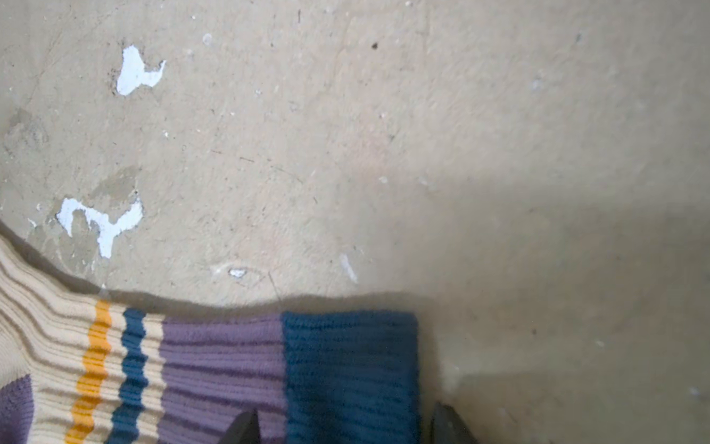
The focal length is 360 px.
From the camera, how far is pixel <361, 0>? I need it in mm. 115 mm.
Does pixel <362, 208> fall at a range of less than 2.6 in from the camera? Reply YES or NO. NO.
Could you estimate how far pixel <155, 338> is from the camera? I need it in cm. 13.2 cm.
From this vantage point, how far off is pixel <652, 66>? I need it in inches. 3.4 in.
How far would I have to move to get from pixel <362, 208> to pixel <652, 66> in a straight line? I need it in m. 0.077 m.
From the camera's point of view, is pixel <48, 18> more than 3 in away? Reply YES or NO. YES.
